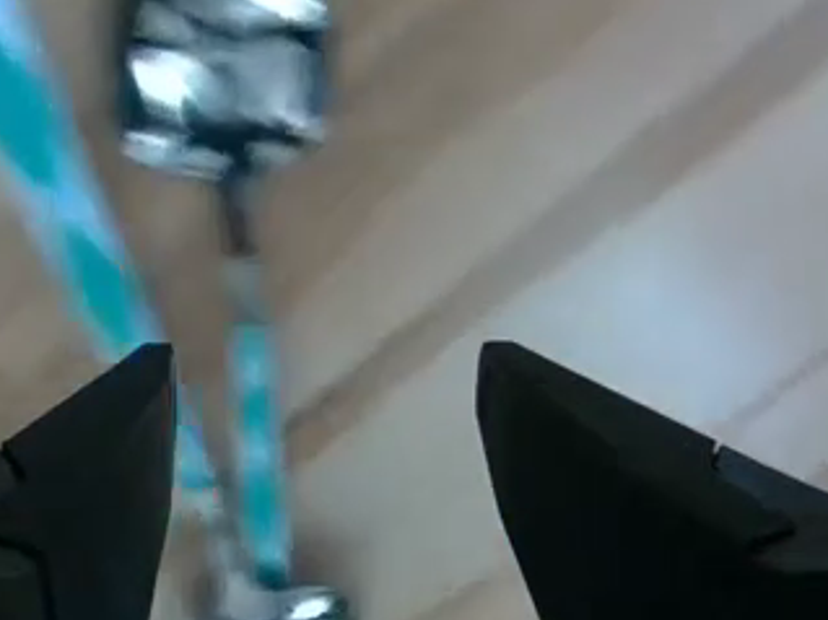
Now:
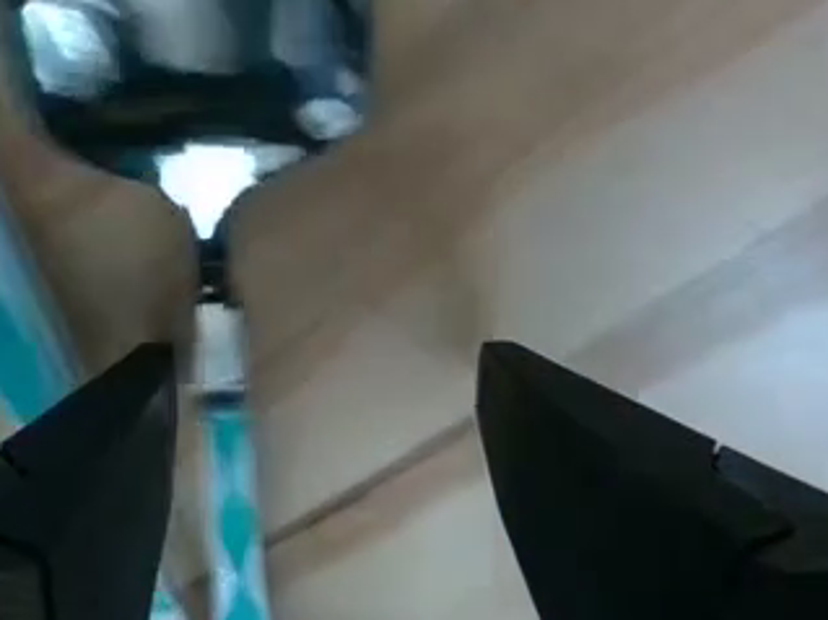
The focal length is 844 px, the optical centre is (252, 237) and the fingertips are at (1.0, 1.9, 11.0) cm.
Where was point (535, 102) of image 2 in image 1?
[426, 113]
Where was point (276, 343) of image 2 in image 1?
[283, 278]
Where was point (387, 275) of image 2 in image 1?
[350, 227]
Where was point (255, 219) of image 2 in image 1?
[266, 194]
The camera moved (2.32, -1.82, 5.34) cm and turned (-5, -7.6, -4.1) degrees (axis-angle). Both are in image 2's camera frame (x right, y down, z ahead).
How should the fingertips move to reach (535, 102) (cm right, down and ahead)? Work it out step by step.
Same point in image 1: (426, 113)
Lens distortion: small
Corrected for the turn = (426, 113) rotated by (5, 7.6, 4.1) degrees = (562, 48)
Shift in y = 48 - 102 = -54 px
Pixels from centre = 48 - 237 = -189 px
Depth = (focal length * move down - pixels from centre * move ahead) / shift = (844 * (-1.82) - (-189) * 5.34) / (-54) = (-1536.08 - (-1009.26)) / (-54) = -526.82 / (-54) = 9.8 cm
Right of the camera = (x - centre x) * depth / focal length = (535 - 252) * 9.8 / 844 = 3.3 cm
Down from the camera = (y - centre y) * depth / focal length = (102 - 237) * 9.8 / 844 = -1.6 cm
Offset = (right, down, depth) - fingertips = (3.3, -1.6, 9.8) - (1.0, 1.9, 11.0) = (2.3, -3.5, -1.2) cm
Would closing now pinch that exact spot? no
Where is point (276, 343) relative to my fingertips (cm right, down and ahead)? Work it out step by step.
Same point in image 1: (283, 278)
Lens distortion: small
Corrected for the turn = (283, 278) rotated by (5, 7.6, 4.1) degrees = (396, 210)
Shift in y = 210 - 343 = -133 px
Pixels from centre = 210 - 237 = -27 px
Depth = (focal length * move down - pixels from centre * move ahead) / shift = (844 * (-1.82) - (-27) * 5.34) / (-133) = (-1536.08 - (-144.18)) / (-133) = -1391.9 / (-133) = 10.5 cm
Right of the camera = (x - centre x) * depth / focal length = (276 - 252) * 10.5 / 844 = 0.3 cm
Down from the camera = (y - centre y) * depth / focal length = (343 - 237) * 10.5 / 844 = 1.3 cm
Offset = (right, down, depth) - fingertips = (0.3, 1.3, 10.5) - (1.0, 1.9, 11.0) = (-0.7, -0.6, -0.5) cm
Would closing now pinch that exact spot? yes
